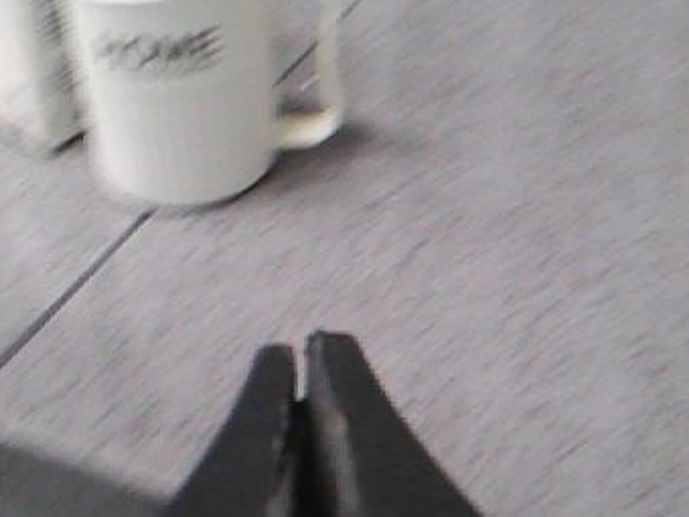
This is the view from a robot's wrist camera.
[request] From the camera's point of view, is point (148, 124) or point (211, 422) farther away? Reply in plain English.
[reply] Between point (148, 124) and point (211, 422), the one that lies farther from the camera is point (148, 124).
[request] Give me the range from the camera to point (307, 264). I need it in cm. Reply in plain English.
[reply] From the lens, point (307, 264) is about 37.4cm away.
[request] distance from camera to point (118, 280), in cm? Reply in plain English.
[reply] The camera is separated from point (118, 280) by 37.2cm.
[request] If I drew a straight line from point (118, 280) to point (211, 422), how long would it be, in cm? Reply in plain English.
[reply] The distance separating point (118, 280) and point (211, 422) is roughly 8.1cm.
